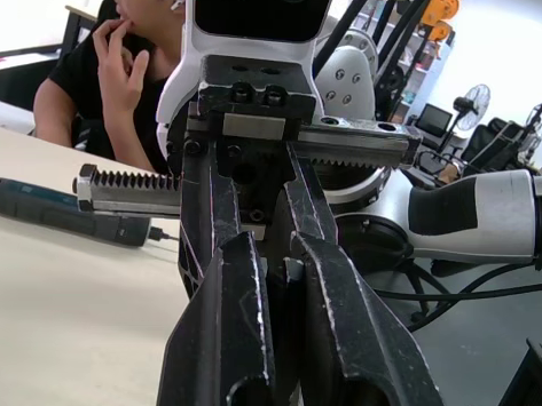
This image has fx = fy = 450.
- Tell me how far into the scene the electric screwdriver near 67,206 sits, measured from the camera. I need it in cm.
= 44.0
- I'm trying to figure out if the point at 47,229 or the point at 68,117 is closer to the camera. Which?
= point at 47,229
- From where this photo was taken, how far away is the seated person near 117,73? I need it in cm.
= 78.5
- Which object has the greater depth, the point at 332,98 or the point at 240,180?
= point at 332,98
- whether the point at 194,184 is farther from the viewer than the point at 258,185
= Nope
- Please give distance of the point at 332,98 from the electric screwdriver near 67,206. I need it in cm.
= 31.8
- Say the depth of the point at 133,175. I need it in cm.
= 14.5
